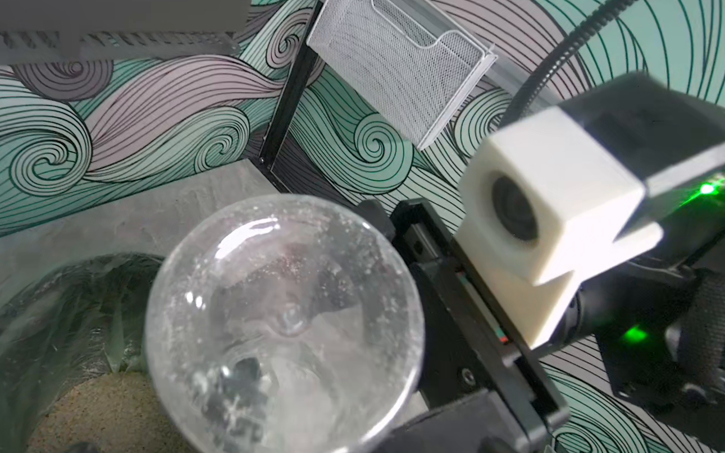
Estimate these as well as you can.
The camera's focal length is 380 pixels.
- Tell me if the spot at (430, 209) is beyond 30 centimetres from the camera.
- no
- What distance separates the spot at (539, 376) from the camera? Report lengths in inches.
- 6.1 inches
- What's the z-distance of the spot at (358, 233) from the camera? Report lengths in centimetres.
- 10.1 centimetres
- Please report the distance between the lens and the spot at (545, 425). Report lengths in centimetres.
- 14.8 centimetres
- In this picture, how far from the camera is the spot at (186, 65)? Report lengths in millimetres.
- 571 millimetres
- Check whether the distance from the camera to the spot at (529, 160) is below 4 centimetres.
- no
